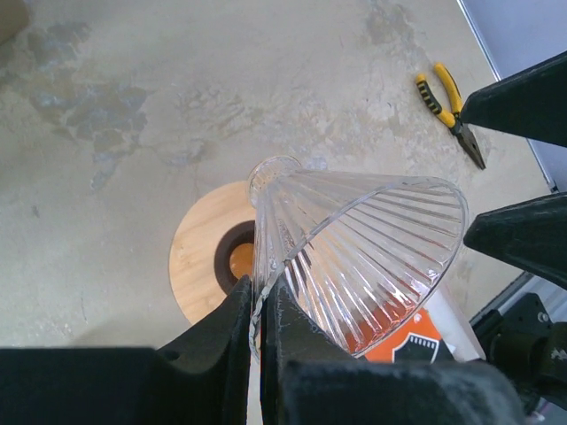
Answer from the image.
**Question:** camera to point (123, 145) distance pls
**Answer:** Roughly 15.1 inches.

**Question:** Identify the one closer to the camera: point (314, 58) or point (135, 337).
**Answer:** Point (135, 337).

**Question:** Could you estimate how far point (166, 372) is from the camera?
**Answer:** Roughly 1.6 inches.

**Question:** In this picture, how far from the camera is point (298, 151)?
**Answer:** Roughly 17.8 inches.

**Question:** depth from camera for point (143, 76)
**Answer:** Roughly 15.7 inches.

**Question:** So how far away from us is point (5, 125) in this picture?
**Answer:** Roughly 13.8 inches.

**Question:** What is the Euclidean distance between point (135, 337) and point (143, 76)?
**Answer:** Roughly 10.5 inches.

